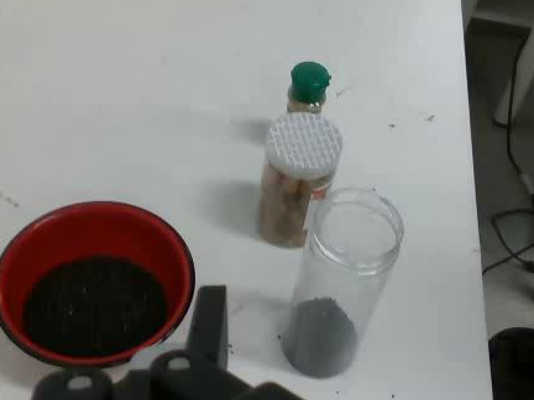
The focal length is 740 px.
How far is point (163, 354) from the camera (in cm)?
14.3
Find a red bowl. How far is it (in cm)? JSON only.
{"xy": [100, 229], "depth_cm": 64.9}
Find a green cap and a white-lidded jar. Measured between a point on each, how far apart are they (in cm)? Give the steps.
Green cap: pixel (309, 75), depth ≈ 69.8 cm
White-lidded jar: pixel (303, 142), depth ≈ 62.4 cm
Offset across the image ≈ 7.1 cm
Depth offset = 69.8 − 62.4 = 7.4 cm
Straight-line distance = √(offset across the image² + depth offset²) = √(7.1² + 7.4²) = 10.3 cm
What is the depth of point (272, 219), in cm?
67.9
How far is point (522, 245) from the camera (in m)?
1.43
